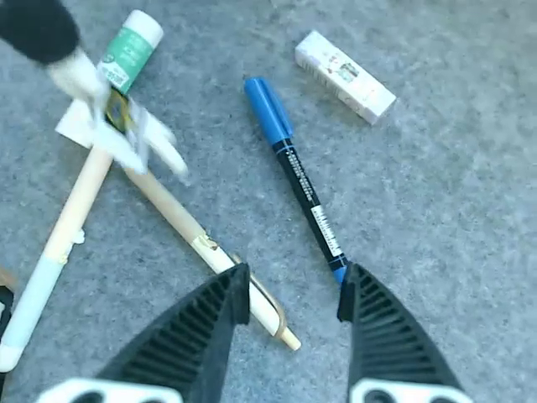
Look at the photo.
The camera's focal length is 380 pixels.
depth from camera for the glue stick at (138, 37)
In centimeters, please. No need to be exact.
Close to 20 cm.
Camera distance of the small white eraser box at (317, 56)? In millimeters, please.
It's roughly 204 mm from the lens.
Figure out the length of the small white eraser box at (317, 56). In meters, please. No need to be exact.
About 0.06 m.
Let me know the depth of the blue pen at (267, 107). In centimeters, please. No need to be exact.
Its depth is about 20 cm.
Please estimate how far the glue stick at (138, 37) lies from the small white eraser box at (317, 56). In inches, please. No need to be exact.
Around 4 in, point to point.
